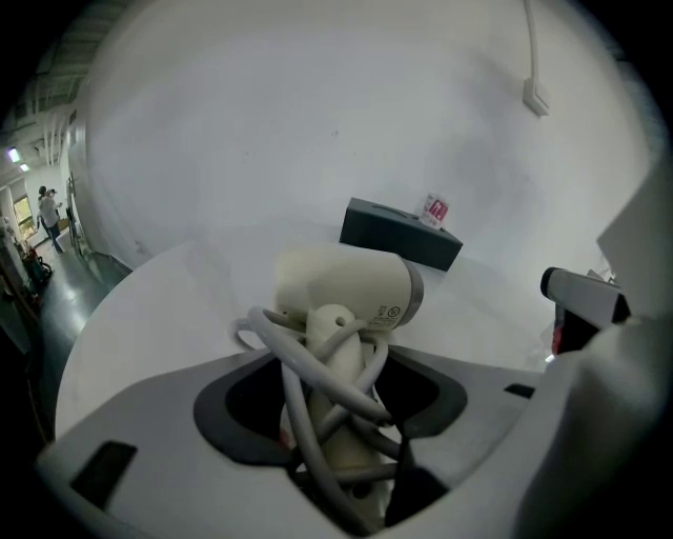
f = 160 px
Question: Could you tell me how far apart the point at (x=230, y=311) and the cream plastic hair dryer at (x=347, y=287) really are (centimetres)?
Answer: about 12.4 centimeters

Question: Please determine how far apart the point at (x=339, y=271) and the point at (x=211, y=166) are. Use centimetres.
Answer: about 56.2 centimeters

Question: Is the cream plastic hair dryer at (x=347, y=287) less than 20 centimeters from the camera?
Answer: yes

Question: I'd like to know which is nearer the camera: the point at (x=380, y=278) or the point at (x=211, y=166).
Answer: the point at (x=380, y=278)

